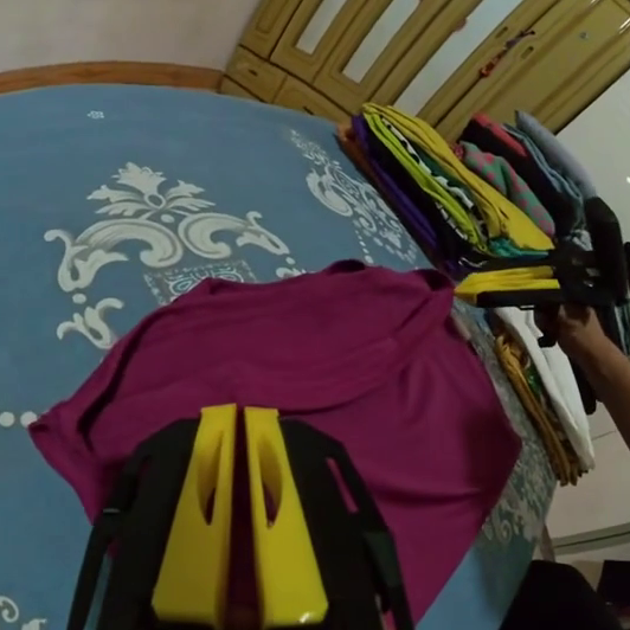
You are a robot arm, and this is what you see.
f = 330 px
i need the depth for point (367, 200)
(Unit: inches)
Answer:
33.4 in
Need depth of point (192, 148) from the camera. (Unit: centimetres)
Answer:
57.0 cm
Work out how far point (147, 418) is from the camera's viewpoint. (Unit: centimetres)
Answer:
25.0 cm
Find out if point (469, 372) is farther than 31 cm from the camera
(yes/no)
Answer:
yes
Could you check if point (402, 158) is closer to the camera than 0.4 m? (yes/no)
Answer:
no
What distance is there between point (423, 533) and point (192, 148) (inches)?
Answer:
28.1 in
